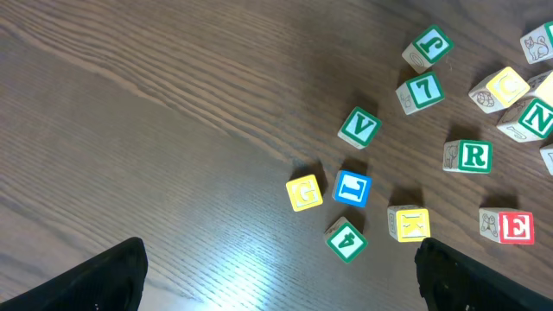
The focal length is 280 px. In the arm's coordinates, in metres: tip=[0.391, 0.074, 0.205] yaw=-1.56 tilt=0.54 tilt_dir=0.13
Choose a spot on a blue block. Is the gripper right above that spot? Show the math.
Blue block: at (352, 187)
Going straight down, the gripper lands at: (290, 204)
Error right in the image ≈ 0.060 m
Error up in the image ≈ 0.018 m
Image right, in the arm's axes = (cos(yaw), sin(yaw)) = (cos(-1.56), sin(-1.56)) = (0.011, -1.000)
Image up, in the arm's axes = (-sin(yaw), cos(yaw)) = (1.000, 0.011)
Move = error right × image right + error up × image up = 0.060 × (0.011, -1.000) + 0.018 × (1.000, 0.011) = (0.019, -0.060) m
Target = tip + move = (0.391, 0.074) + (0.019, -0.060) = (0.410, 0.014) m
Distance to move = √(0.019² + (-0.060)²) = 0.063 m
Lined up (within 0.02 m)? 0.063 ≥ 0.02, so no
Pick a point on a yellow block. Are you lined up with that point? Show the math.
Yellow block: at (302, 187)
Going straight down, the gripper lands at: (290, 204)
Error right in the image ≈ 0.013 m
Error up in the image ≈ 0.018 m
Image right, in the arm's axes = (cos(yaw), sin(yaw)) = (cos(-1.56), sin(-1.56)) = (0.011, -1.000)
Image up, in the arm's axes = (-sin(yaw), cos(yaw)) = (1.000, 0.011)
Move = error right × image right + error up × image up = 0.013 × (0.011, -1.000) + 0.018 × (1.000, 0.011) = (0.018, -0.013) m
Target = tip + move = (0.391, 0.074) + (0.018, -0.013) = (0.409, 0.061) m
Distance to move = √(0.018² + (-0.013)²) = 0.022 m
Lined up (within 0.02 m)? 0.022 ≥ 0.02, so no
